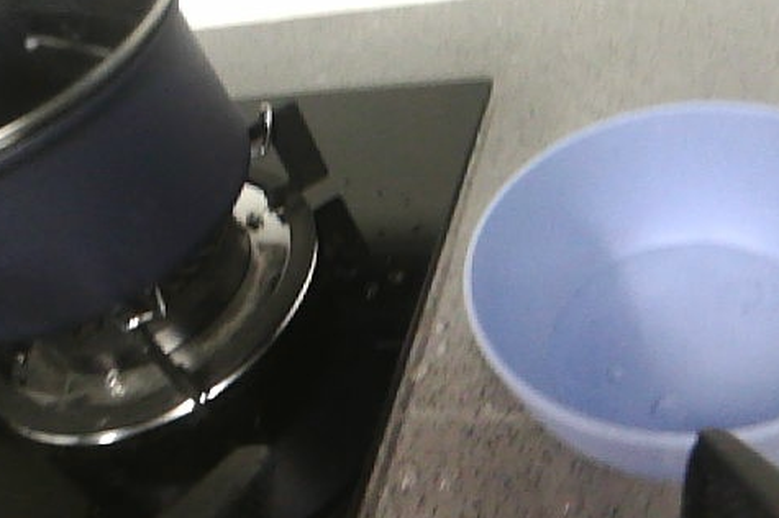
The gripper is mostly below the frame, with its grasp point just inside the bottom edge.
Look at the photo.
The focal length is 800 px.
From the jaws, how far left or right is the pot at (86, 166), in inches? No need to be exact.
5 inches to the left

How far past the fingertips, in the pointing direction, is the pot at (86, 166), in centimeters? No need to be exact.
18 centimeters

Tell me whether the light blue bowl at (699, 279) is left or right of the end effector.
Right

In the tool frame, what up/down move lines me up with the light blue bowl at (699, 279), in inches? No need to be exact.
2 inches down

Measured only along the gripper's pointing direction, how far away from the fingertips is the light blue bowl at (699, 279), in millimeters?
209 millimeters

